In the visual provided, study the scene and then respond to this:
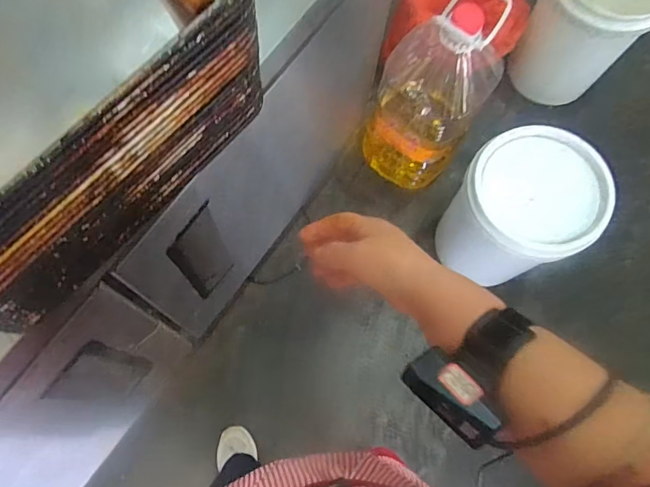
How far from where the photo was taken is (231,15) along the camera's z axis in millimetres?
416

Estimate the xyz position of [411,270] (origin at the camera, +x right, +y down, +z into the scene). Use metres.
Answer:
(0.068, 0.022, 0.375)

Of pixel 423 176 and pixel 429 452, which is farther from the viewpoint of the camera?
pixel 423 176

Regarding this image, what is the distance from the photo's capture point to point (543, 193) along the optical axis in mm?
1097

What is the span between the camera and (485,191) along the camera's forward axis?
1.088 m

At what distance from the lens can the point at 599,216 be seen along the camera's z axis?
105.2 cm

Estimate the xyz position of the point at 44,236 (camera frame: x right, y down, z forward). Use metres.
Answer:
(-0.242, -0.006, 0.393)

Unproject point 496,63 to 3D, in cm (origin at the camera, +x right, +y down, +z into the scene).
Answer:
(38.6, -40.3, 113.7)

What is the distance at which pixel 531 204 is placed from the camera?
1.103 m

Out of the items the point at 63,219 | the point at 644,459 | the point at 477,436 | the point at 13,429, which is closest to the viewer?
the point at 644,459

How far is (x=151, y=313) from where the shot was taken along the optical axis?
78.3 centimetres

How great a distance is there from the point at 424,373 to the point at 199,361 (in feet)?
3.358

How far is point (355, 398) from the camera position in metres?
1.239

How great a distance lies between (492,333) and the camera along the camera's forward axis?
1.108 ft

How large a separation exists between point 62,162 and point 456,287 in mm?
317

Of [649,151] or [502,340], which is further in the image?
[649,151]

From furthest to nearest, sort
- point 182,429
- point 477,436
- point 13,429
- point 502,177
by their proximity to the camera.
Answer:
point 182,429 > point 502,177 > point 13,429 > point 477,436

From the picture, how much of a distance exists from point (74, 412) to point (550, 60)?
148.0 centimetres

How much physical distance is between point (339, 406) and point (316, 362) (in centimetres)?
13.5

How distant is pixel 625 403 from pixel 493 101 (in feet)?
4.546

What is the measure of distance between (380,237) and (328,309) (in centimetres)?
91.4

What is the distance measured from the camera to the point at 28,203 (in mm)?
355

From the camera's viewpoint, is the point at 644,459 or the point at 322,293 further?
the point at 322,293
